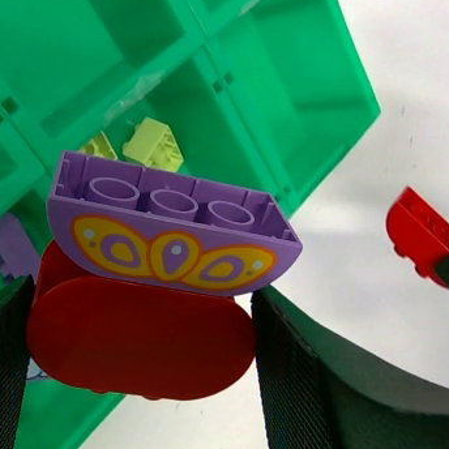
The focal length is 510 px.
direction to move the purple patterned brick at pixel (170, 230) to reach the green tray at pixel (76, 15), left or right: left
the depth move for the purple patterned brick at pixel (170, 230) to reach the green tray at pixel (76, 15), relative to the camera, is farther
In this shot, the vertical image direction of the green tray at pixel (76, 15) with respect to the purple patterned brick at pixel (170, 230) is up.
